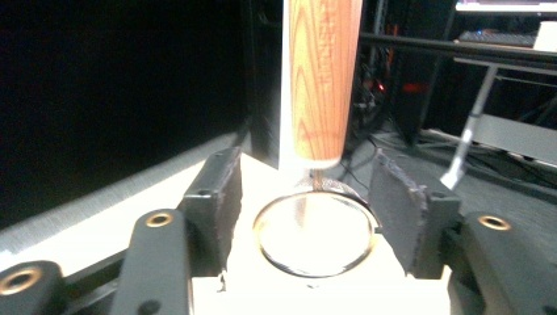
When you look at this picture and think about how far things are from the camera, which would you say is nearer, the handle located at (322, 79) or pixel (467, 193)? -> The handle located at (322, 79)
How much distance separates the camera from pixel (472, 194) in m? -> ~1.38 meters
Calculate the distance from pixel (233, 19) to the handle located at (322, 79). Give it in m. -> ~1.44 meters
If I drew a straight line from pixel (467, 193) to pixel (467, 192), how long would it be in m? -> ~0.01 meters
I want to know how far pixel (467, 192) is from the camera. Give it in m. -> ~1.40 meters
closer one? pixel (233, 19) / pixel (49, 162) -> Pixel (49, 162)
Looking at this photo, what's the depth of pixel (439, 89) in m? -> ~1.79 meters
